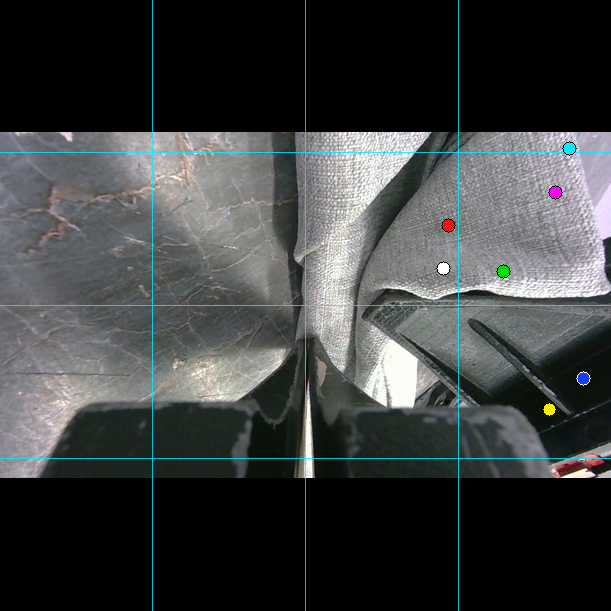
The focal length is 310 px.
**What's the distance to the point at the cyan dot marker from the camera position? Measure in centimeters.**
Roughly 8.6 centimeters

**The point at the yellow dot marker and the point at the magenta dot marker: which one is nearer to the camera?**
The point at the magenta dot marker

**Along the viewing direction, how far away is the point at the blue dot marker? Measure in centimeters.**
Roughly 11.0 centimeters

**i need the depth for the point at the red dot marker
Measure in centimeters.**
Roughly 10.7 centimeters

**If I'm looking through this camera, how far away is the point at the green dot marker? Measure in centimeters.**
Roughly 9.2 centimeters

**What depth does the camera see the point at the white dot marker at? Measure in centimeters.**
Roughly 10.0 centimeters

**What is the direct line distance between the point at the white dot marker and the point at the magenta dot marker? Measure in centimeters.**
Roughly 3.6 centimeters

